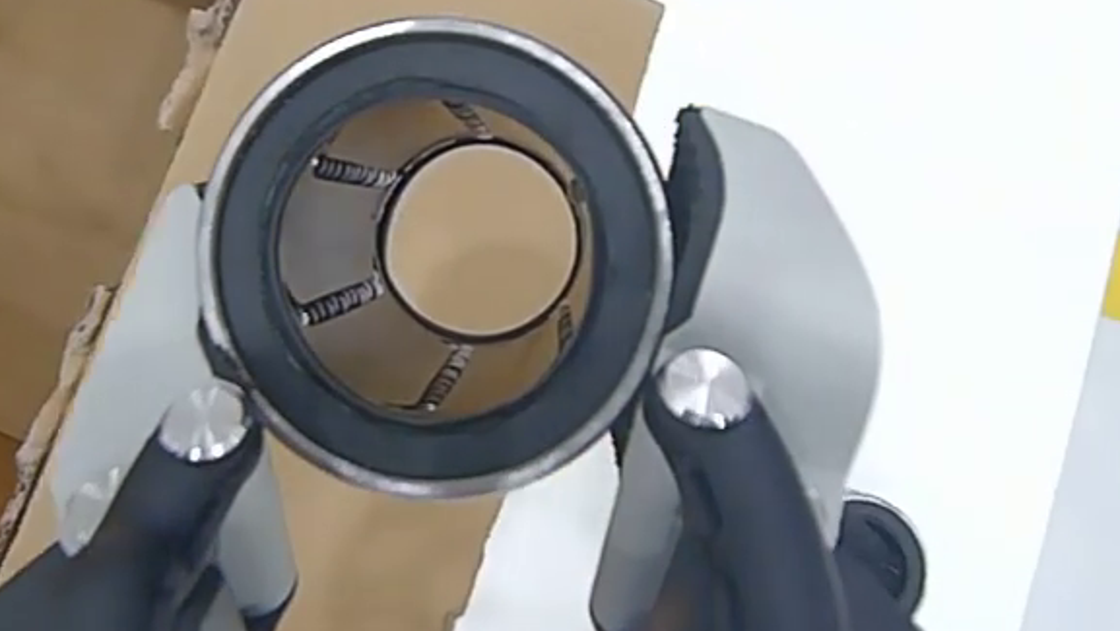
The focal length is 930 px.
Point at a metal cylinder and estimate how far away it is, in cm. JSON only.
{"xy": [435, 230], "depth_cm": 26.3}
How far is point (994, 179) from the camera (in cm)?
40.9
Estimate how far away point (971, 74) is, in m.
0.42
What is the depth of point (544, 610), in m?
0.39
